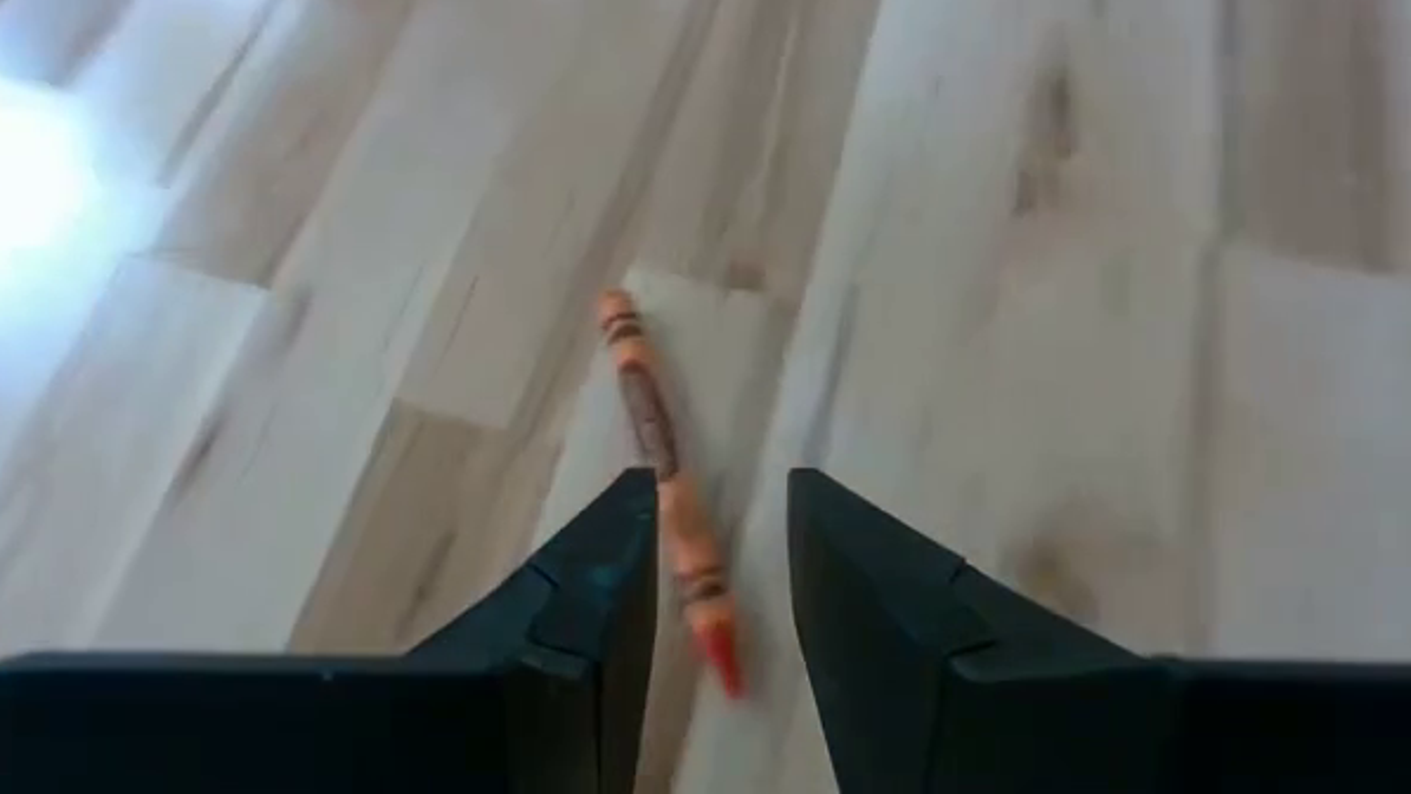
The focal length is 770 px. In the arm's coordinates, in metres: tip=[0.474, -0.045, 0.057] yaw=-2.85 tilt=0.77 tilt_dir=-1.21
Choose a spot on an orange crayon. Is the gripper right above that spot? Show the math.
Orange crayon: at (688, 537)
Going straight down, the gripper lands at: (727, 573)
Error right in the image: about -0.008 m
Error up in the image: about 0.007 m
Image right, in the arm's axes = (cos(yaw), sin(yaw)) = (cos(-2.85), sin(-2.85)) = (-0.958, -0.287)
Image up, in the arm's axes = (-sin(yaw), cos(yaw)) = (0.287, -0.958)
Move = error right * image right + error up * image up = -0.008 * (-0.958, -0.287) + 0.007 * (0.287, -0.958) = (0.010, -0.004) m
Target = tip + move = (0.474, -0.045) + (0.010, -0.004) = (0.484, -0.049) m
Length of the move = sqrt(0.010^2 + (-0.004)^2) = 0.011 m
Lined up (within 0.02 m)? 0.011 < 0.02, so yes
